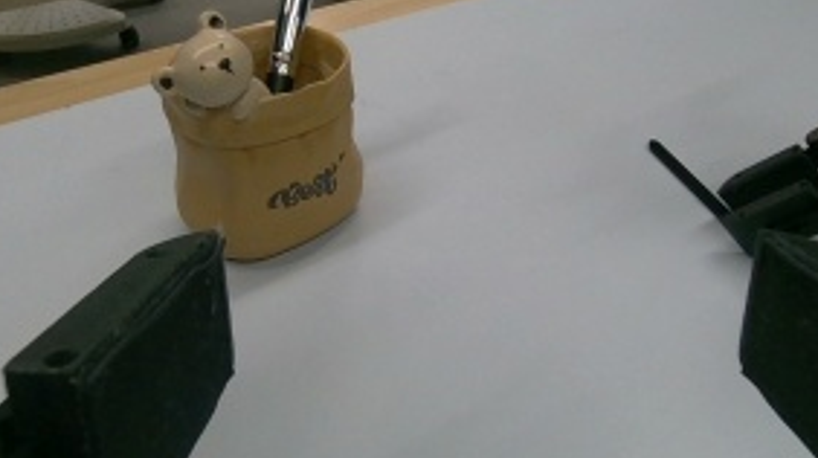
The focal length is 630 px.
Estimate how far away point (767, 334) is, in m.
0.088
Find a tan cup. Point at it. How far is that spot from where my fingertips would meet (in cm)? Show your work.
Where the fingertips would meet: pixel (475, 267), depth: about 11.4 cm
Tan cup: pixel (268, 166), depth: about 25.1 cm
Forward = object depth - fingertip depth = 25.1 - 11.4 = 13.7 cm
Right of the fingertips: about -7.1 cm
Down from the fingertips: about -3.1 cm
Straight-line distance = sqrt(forward^2 + right^2 + down^2) = sqrt(13.7^2 + (-7.1)^2 + (-3.1)^2) = 15.7 cm
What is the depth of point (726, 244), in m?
0.292
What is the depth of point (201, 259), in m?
0.089
